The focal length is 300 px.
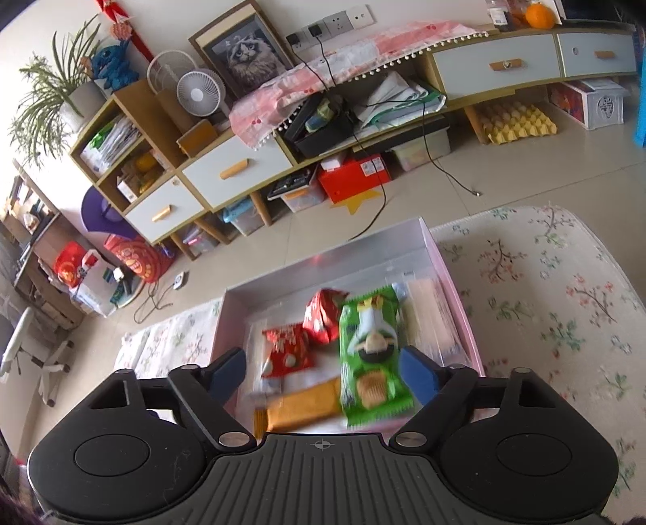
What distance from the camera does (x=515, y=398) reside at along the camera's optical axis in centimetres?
6.5

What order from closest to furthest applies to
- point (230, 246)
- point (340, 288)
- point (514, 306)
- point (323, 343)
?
point (514, 306) → point (323, 343) → point (340, 288) → point (230, 246)

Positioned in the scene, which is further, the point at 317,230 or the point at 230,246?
the point at 230,246

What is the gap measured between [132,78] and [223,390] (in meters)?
1.297

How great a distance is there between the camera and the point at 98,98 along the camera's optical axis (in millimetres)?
795

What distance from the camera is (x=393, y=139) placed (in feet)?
2.829

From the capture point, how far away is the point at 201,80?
793mm

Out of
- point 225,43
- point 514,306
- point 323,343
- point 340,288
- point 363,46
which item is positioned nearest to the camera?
point 514,306

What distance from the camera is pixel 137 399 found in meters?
0.065

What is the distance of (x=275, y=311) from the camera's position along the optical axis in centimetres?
36.0

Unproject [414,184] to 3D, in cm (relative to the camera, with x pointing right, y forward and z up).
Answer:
(29.3, 91.5, 30.6)

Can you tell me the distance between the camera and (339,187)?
0.998 meters

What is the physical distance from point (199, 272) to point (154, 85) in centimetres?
81.8

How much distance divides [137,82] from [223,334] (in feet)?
3.550

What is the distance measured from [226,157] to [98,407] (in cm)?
99.3

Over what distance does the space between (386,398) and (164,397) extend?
169mm

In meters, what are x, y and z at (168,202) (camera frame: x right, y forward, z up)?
(-0.602, 1.038, 0.300)

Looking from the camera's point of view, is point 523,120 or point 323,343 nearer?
point 323,343

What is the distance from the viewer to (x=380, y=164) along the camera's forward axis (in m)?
0.932

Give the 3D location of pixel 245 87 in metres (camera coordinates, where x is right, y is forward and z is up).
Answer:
(-0.294, 0.943, 0.721)

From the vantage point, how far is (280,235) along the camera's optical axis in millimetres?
1098

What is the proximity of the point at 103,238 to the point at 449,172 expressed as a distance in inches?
71.11

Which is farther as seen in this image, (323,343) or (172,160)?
(172,160)
